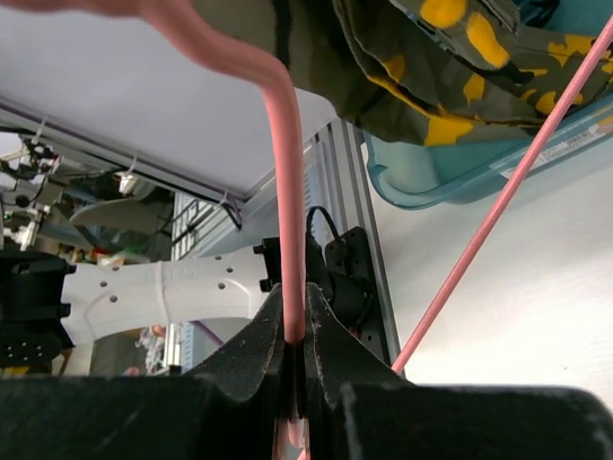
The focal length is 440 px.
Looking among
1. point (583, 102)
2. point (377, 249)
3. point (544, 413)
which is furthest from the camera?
point (377, 249)

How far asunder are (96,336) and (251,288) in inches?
5.96

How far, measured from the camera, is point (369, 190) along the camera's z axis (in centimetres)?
60.2

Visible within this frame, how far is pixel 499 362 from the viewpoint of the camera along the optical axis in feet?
1.318

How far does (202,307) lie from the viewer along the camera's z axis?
0.441 metres

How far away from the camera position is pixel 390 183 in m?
0.468

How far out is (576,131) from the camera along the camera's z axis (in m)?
0.345

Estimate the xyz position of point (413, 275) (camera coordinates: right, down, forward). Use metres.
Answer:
(0.123, 0.052, 0.506)

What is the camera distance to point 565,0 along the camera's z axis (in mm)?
454

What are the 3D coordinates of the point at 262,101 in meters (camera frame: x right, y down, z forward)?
(-0.066, -0.192, 0.659)

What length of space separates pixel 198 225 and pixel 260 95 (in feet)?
1.395

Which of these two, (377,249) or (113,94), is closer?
(377,249)

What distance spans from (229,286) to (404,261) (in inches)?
8.23

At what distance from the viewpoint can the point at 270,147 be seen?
74.8 centimetres

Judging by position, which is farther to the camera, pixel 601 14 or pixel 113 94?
pixel 113 94

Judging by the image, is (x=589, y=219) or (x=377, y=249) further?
(x=377, y=249)

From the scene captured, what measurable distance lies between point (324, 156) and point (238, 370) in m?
0.638

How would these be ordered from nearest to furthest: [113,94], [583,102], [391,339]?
[583,102] → [391,339] → [113,94]

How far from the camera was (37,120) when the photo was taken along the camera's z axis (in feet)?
2.115

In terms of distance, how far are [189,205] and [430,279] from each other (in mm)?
721

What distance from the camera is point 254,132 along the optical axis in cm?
71.6

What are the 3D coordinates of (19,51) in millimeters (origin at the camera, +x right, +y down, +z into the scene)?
(-366, -228, 560)

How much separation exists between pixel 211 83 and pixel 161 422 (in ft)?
2.109
